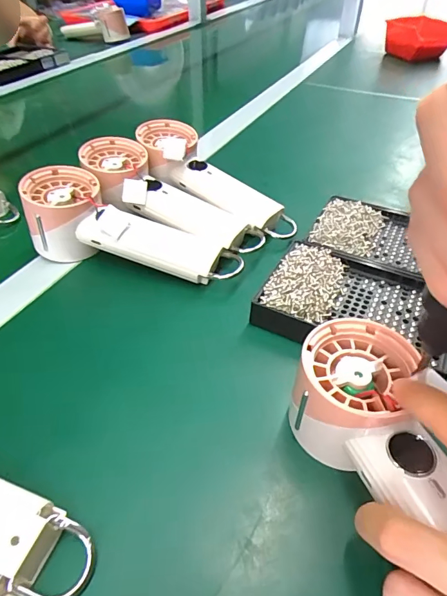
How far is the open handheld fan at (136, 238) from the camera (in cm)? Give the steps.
Opposite edges: (28, 227), (243, 261)
Real size ≈ 19.1 cm
Apparent size = sqrt((243 - 28)^2 + (261 - 227)^2) = 218 px
Focal length ≈ 400 px
Depth = focal length * real size / apparent size = 400 * 19.1 / 218 = 35.0 cm
